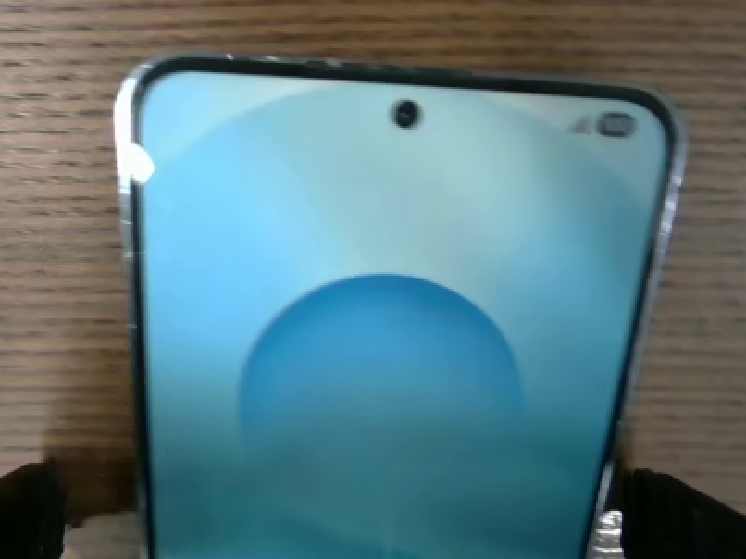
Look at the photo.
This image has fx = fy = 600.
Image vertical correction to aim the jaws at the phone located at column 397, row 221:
up
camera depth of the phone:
7.6 cm
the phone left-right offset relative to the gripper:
0.6 cm to the right
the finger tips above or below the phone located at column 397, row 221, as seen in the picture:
below
